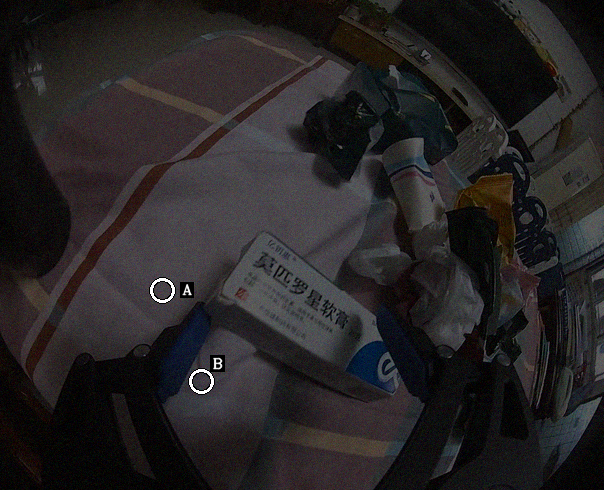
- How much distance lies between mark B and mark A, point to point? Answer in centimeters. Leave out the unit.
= 5.5
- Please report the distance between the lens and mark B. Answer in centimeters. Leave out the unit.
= 9.3
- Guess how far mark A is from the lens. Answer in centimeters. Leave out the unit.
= 11.5
